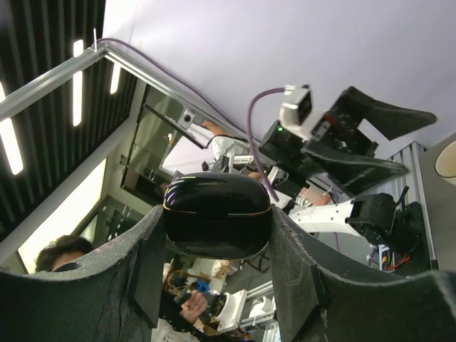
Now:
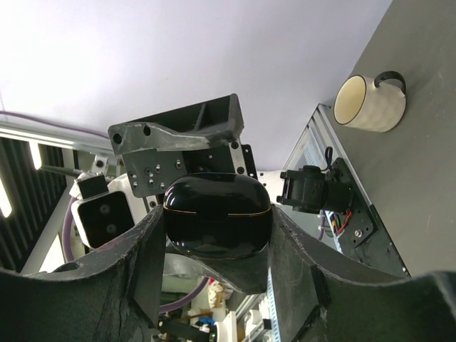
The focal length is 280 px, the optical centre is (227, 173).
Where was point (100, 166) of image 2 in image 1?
[187, 120]
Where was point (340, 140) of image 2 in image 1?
[424, 185]
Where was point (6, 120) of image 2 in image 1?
[127, 52]
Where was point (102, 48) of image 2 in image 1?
[236, 19]
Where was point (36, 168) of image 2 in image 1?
[111, 92]
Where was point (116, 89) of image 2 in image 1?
[231, 59]
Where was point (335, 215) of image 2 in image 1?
[389, 252]
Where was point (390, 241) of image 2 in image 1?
hidden
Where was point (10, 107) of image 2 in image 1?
[135, 43]
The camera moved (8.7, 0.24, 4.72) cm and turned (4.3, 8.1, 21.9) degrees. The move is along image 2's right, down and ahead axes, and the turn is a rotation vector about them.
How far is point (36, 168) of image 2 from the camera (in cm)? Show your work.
In image 1: (111, 92)
Lens distortion: small
Without the rotation = (111, 92) rotated by (-4.3, -8.1, -21.9) degrees = (44, 168)
Parallax in x = 44 - 36 = 8 px, too small to triangulate
Depth by eye ≈ 353.9 cm
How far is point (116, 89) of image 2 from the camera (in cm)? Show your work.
In image 1: (231, 59)
Lens distortion: small
Without the rotation = (231, 59) rotated by (-4.3, -8.1, -21.9) degrees = (154, 95)
Parallax in x = 154 - 116 = 38 px
Pixels from centre = 154 - 227 = -73 px
Depth = (focal length × move right - pixels from centre × move ahead) / parallax = (280 × 8.7 - (-73) × 4.72) / 38 = (2436 - (-344.56)) / 38 = 2780.56 / 38 = 73.2 cm
